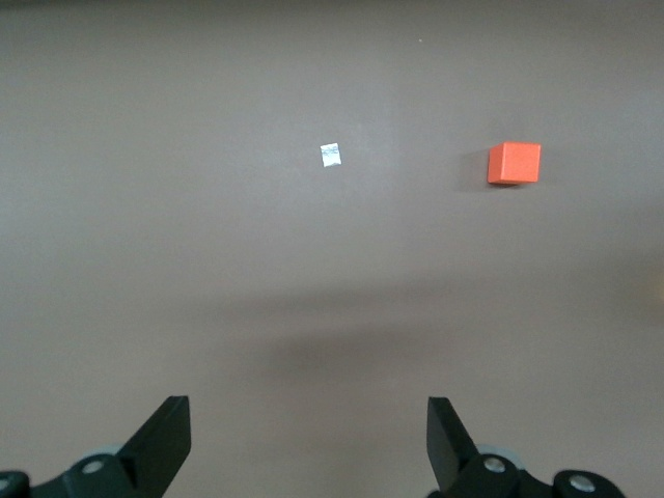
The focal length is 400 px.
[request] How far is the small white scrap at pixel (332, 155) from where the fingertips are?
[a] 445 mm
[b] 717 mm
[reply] a
